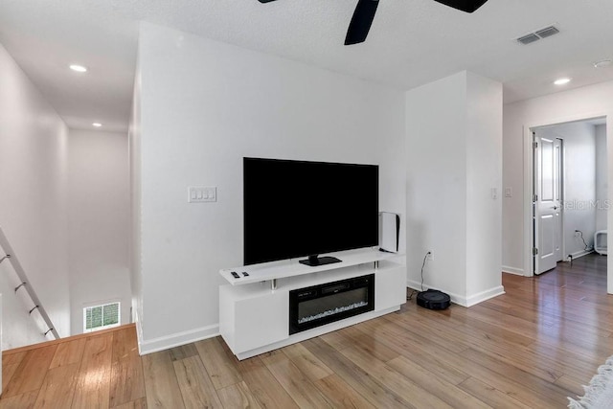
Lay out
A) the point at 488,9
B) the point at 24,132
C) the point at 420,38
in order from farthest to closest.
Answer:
1. the point at 24,132
2. the point at 420,38
3. the point at 488,9

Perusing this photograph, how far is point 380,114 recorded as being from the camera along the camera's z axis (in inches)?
137

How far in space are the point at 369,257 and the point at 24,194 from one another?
3427 mm

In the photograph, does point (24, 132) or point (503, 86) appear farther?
point (503, 86)

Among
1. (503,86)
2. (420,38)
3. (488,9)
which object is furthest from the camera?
(503,86)

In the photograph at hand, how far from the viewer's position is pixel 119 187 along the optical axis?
5.96 meters

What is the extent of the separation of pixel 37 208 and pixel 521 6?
4914mm

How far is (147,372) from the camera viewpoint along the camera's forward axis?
6.53 ft

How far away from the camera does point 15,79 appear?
110 inches

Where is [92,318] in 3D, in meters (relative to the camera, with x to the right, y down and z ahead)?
(-4.32, 2.30, 6.14)

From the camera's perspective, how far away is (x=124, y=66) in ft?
9.77

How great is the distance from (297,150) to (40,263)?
3.30 metres

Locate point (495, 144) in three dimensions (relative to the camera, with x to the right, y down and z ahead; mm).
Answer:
(2129, -679, 3426)

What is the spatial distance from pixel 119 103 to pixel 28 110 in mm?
1120

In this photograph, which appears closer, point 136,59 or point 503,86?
point 136,59

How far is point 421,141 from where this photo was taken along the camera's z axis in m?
3.56

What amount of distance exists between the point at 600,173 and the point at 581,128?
1.04 meters

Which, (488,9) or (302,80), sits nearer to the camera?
(488,9)

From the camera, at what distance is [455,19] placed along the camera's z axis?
7.27 ft

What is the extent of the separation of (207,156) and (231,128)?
313mm

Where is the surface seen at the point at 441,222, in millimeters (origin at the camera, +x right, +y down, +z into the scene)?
(1500, 203, 3393)

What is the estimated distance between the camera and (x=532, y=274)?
4172 millimetres

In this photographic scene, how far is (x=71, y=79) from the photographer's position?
3.26 m
